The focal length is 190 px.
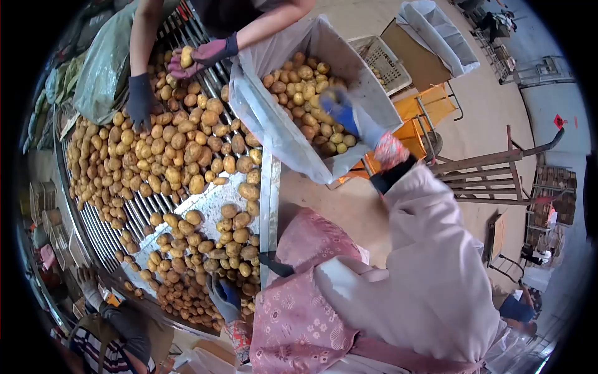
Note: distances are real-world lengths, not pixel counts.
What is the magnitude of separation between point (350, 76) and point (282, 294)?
0.61 meters

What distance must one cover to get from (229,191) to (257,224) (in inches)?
5.05

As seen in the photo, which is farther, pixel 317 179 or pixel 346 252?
pixel 317 179

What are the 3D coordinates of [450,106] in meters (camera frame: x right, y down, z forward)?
(0.850, -0.548, 0.803)

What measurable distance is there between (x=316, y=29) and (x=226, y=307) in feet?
2.76

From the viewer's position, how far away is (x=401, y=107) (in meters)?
0.82

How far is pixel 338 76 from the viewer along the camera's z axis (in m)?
0.55

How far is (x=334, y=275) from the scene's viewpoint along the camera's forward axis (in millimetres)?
287

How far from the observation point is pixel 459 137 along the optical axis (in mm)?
1533

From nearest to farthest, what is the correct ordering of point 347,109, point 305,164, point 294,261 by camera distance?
point 347,109 → point 294,261 → point 305,164

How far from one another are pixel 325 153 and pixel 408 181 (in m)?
0.37

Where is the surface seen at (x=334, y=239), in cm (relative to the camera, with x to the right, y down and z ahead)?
(7.0, 10.6, 48.7)

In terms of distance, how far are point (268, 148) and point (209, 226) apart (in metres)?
0.29

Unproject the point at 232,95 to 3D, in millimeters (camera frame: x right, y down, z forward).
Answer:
(-199, -271, 426)

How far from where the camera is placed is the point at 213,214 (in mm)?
519

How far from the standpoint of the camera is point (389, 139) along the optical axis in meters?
0.34

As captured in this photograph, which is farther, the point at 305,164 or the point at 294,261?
the point at 305,164

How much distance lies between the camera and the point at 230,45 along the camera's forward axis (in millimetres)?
308

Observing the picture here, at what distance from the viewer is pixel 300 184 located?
132.0 cm

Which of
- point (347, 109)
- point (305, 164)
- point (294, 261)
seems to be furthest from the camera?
point (305, 164)

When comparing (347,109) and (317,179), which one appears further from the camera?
(317,179)

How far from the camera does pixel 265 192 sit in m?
0.49

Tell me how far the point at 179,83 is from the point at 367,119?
0.56 meters
